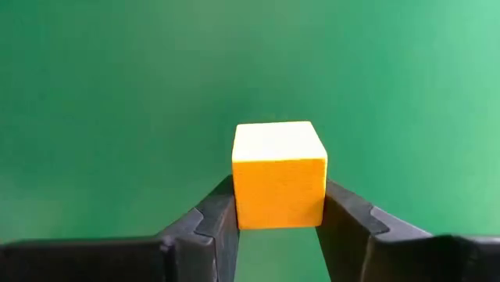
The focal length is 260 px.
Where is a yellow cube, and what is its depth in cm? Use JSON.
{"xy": [280, 157], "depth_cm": 8.0}
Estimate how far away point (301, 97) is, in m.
0.124
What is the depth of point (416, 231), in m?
0.061
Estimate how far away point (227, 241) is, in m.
0.075
